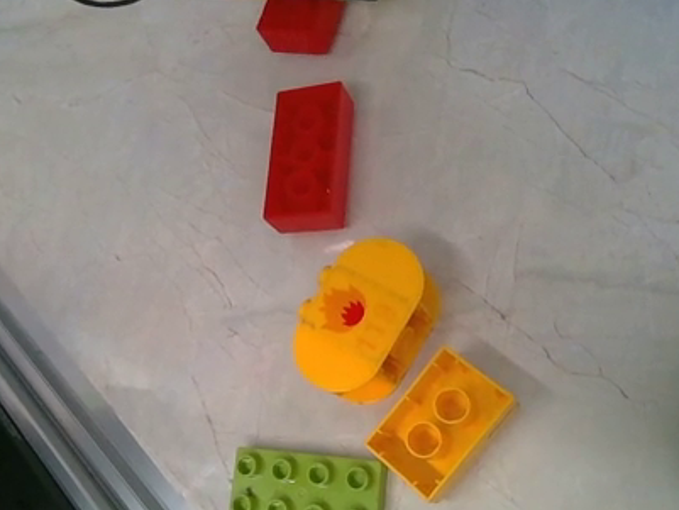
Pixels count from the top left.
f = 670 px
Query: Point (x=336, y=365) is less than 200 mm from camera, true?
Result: No.
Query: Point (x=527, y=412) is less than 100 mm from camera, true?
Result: No.
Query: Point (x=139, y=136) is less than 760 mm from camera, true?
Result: Yes.
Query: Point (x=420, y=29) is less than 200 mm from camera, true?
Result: No.
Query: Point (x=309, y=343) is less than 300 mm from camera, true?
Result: Yes.
